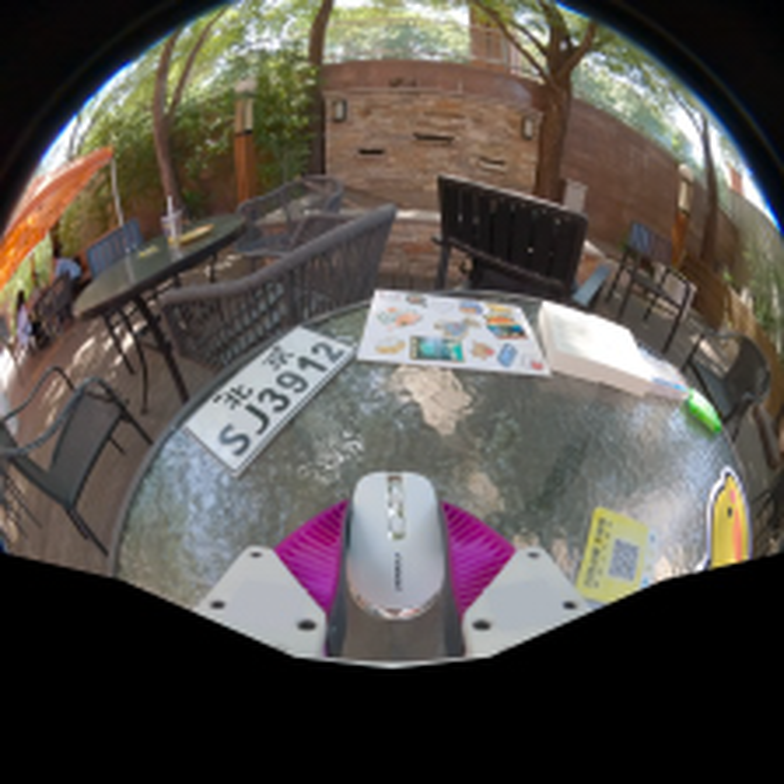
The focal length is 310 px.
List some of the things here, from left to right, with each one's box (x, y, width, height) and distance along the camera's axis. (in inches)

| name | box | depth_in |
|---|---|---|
| plastic drink cup | [161, 210, 21, 35] | 29.9 |
| white license plate | [186, 329, 168, 147] | 10.2 |
| white sticker sheet | [357, 290, 193, 84] | 13.8 |
| black wooden chair | [434, 175, 175, 133] | 28.4 |
| yellow QR code card | [578, 508, 76, 94] | 6.4 |

